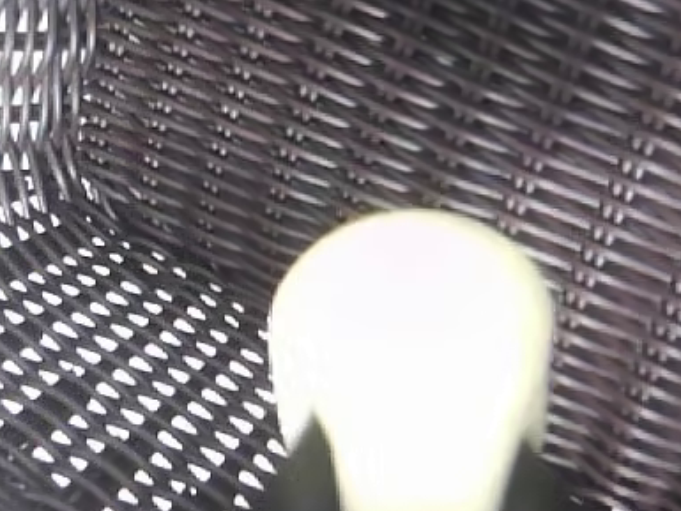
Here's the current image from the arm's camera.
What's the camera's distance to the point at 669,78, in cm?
~19.8 centimetres.
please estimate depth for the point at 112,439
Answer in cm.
~21.0 centimetres.
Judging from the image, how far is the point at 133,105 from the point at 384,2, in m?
~0.075 metres.
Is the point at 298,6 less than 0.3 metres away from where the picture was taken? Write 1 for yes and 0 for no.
1
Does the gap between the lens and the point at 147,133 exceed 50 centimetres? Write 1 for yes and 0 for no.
0
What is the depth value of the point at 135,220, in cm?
~25.2 centimetres.
